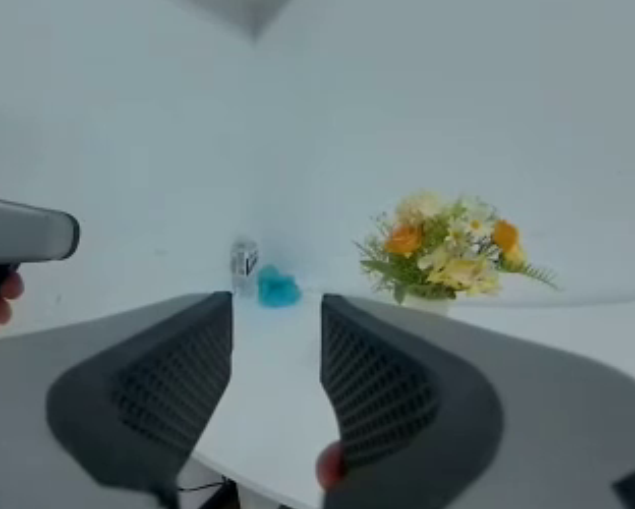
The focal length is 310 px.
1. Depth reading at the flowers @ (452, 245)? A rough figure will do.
32 cm
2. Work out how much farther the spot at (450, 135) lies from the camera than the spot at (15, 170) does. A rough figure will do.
35 cm
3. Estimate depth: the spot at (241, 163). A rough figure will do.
87 cm
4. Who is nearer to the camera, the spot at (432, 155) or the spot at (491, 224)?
the spot at (491, 224)
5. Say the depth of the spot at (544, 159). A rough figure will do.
62 cm
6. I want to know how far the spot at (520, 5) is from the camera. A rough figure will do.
53 cm
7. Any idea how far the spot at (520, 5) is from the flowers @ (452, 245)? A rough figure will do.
71 cm
